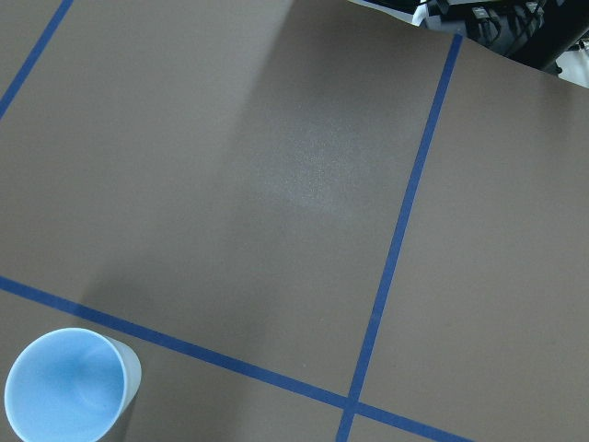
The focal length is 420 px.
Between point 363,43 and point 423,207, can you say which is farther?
point 363,43

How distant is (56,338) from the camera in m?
0.303

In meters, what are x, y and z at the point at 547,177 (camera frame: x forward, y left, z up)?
(0.443, -0.264, 0.044)

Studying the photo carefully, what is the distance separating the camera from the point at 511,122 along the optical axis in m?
0.454

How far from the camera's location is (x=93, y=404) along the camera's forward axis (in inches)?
13.80

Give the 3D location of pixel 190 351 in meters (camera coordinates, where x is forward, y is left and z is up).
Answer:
(0.367, 0.090, -0.114)

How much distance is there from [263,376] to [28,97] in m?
0.344

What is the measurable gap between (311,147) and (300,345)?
190 millimetres

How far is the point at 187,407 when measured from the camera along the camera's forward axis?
0.356 meters

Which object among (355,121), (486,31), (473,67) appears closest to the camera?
(355,121)

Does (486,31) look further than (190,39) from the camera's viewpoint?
Yes

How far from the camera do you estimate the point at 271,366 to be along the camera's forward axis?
1.216ft

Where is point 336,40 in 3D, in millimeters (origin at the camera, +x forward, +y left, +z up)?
(458, -45, 194)

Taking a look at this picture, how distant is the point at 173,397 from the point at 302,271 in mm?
153

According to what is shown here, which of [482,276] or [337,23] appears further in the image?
[337,23]

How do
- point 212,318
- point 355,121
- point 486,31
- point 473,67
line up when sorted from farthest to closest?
point 486,31 > point 473,67 > point 355,121 > point 212,318

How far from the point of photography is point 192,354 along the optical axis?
1.202 feet

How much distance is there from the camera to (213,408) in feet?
1.173

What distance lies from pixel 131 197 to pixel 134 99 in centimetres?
10.0

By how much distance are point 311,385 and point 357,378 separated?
41 millimetres

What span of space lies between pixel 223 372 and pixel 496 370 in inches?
9.76

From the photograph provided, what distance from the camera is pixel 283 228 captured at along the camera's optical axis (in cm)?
40.2

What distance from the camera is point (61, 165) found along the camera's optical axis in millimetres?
395
